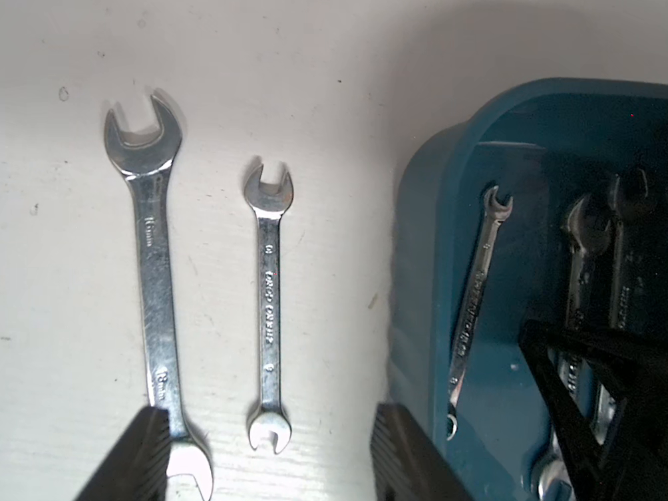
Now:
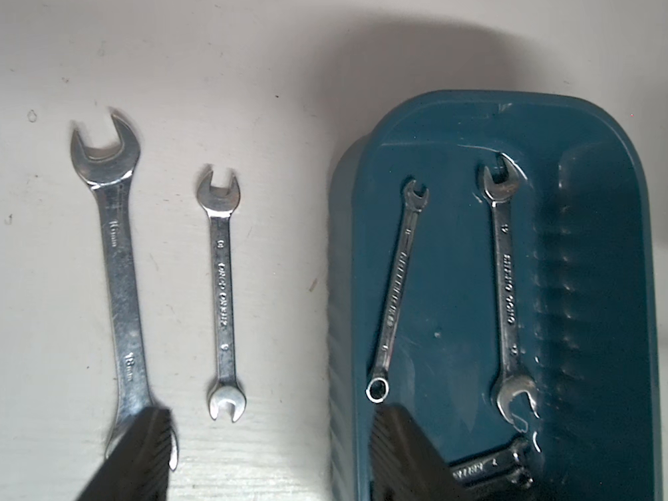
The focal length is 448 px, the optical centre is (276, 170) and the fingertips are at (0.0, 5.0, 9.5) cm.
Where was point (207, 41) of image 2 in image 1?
[262, 15]
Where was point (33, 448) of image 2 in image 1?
[53, 465]
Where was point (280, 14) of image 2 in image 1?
out of view
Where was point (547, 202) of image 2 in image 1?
out of view
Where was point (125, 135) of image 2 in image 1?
[165, 119]
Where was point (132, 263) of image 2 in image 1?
[168, 266]
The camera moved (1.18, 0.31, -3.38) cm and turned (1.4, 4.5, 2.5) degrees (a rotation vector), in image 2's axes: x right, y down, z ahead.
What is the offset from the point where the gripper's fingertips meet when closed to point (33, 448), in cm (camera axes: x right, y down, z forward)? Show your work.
Same point in image 1: (53, 465)
Lens distortion: small
With the camera's turn undone = (53, 465) rotated by (-1.4, -4.5, -2.5) degrees = (17, 505)
Parallax in y = 505 - 448 = 57 px
Pixels from centre = 505 - 170 = 335 px
Depth = (focal length * move down - pixels from centre * move ahead) / parallax = (448 * 0.31 - 335 * (-3.38)) / 57 = (138.88 - (-1132.3)) / 57 = 1271.18 / 57 = 22.3 cm
Right of the camera ≈ -12.1 cm
Down from the camera ≈ 13.0 cm
From the fingertips = (right, down, depth) - fingertips = (-12.1, 13.0, 22.3) - (0.0, 5.0, 9.5) = (-12.1, 8.0, 12.8) cm
Between the fingers? no
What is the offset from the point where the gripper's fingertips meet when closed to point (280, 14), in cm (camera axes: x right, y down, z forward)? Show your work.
Same point in image 1: out of view, so can't triangulate
Depth by eye ≈ 25.7 cm
Right of the camera ≈ 0.2 cm
Down from the camera ≈ -8.4 cm
From the fingertips = (right, down, depth) - fingertips = (0.2, -8.4, 25.7) - (0.0, 5.0, 9.5) = (0.2, -13.4, 16.2) cm
Between the fingers? no
